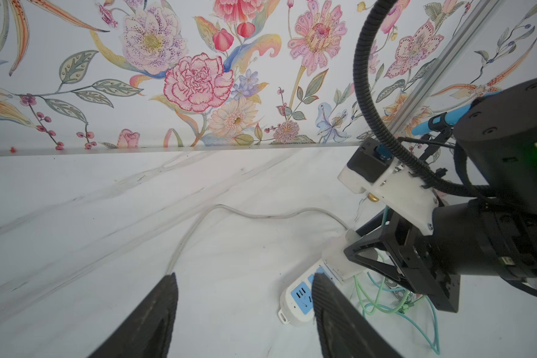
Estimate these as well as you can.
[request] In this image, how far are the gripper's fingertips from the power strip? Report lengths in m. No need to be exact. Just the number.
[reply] 0.27
